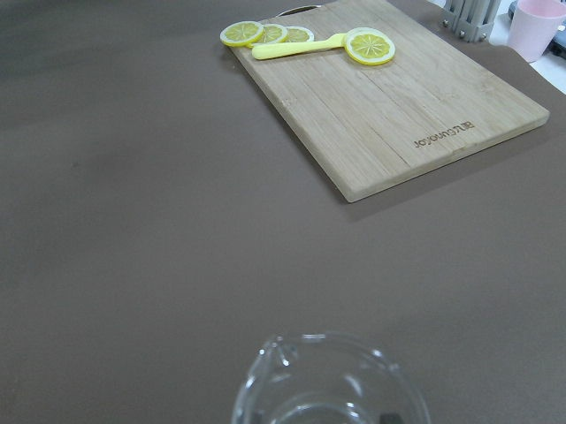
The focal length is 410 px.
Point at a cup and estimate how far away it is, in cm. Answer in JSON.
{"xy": [329, 377], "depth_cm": 27.4}
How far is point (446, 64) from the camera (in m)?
0.479
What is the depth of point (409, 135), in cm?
40.3
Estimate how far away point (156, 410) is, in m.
0.266
